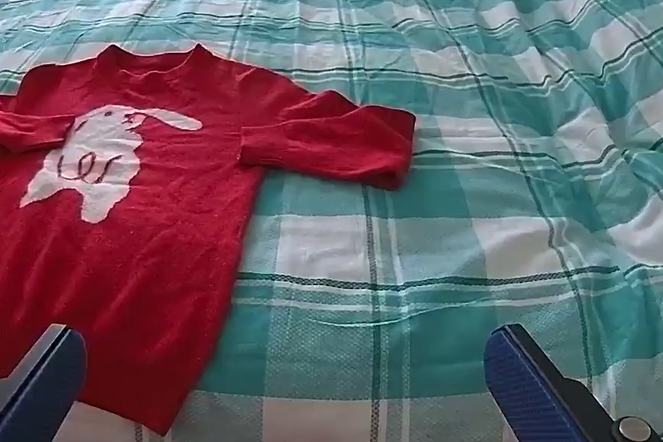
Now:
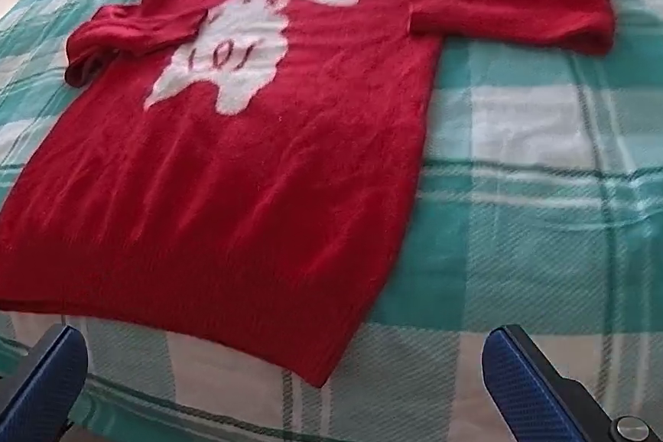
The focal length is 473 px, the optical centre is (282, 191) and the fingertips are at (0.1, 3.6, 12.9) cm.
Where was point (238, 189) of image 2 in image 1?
[99, 287]
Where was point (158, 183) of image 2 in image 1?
[35, 276]
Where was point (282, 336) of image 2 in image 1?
[134, 399]
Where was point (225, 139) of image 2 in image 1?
[88, 244]
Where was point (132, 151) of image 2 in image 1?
[12, 244]
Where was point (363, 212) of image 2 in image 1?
[192, 311]
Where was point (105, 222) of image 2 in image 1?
out of view
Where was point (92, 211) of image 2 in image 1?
out of view
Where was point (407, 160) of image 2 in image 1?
[226, 273]
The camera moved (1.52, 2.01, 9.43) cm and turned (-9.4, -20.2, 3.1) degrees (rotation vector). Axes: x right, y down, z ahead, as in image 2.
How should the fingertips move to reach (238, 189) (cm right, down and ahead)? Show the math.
Same point in image 1: (99, 287)
Lens distortion: too large to triangulate
Estimated depth ≈ 28.5 cm
Right of the camera = (x - centre x) * depth / focal length = (238 - 282) * 28.5 / 473 = -2.7 cm
Down from the camera = (y - centre y) * depth / focal length = (189 - 191) * 28.5 / 473 = -0.1 cm
From the fingertips = (right, down, depth) - fingertips = (-2.7, -0.1, 28.5) - (0.1, 3.6, 12.9) = (-2.8, -3.7, 15.6) cm
Would the fingertips close on that exact spot? no
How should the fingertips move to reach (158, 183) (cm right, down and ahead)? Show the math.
Same point in image 1: (35, 276)
Lens distortion: too large to triangulate
Estimated depth ≈ 31.0 cm
Right of the camera ≈ -8.3 cm
Down from the camera ≈ -0.5 cm
From the fingertips = (right, down, depth) - fingertips = (-8.3, -0.5, 31.0) - (0.1, 3.6, 12.9) = (-8.4, -4.1, 18.1) cm
Would the fingertips close on that exact spot? no
